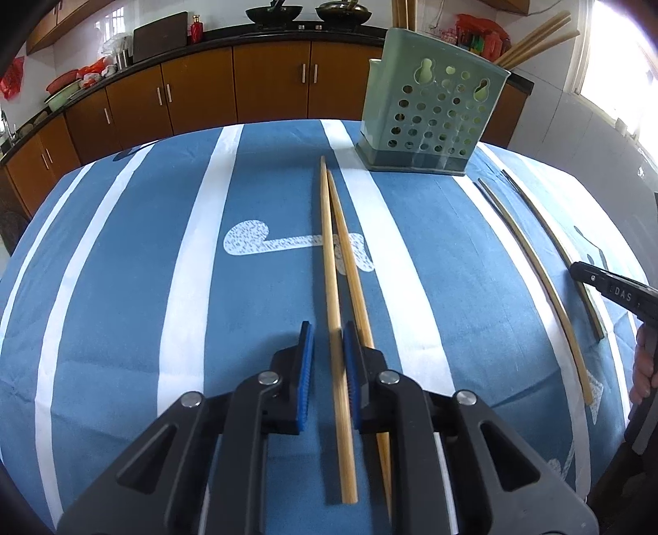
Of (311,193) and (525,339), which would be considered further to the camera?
(311,193)

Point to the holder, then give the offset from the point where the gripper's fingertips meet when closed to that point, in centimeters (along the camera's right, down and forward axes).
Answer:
(432, 119), offset (10.1, -17.8, 6.6)

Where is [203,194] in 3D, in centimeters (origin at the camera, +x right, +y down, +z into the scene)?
(-11.2, -6.7, 20.0)

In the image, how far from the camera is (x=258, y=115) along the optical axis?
115.5cm

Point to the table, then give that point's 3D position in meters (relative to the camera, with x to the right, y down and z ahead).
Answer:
(123, 287), at (-0.147, 0.013, 0.137)

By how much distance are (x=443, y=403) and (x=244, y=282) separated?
126 millimetres

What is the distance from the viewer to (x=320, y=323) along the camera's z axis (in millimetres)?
139

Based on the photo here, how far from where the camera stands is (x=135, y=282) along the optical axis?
14.1 centimetres

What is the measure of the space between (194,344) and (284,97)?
4.486ft

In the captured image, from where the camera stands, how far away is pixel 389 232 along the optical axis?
187 millimetres

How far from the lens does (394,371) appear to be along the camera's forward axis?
0.078m

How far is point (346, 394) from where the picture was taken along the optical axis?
113 millimetres

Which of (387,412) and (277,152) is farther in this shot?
(277,152)

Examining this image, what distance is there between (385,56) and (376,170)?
0.387 feet

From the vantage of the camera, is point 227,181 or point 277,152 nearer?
point 227,181

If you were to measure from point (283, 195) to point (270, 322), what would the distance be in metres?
0.115

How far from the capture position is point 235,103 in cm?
105.9

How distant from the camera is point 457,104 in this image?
183 mm

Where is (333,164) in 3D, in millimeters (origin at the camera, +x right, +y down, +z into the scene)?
(6, -106, 241)
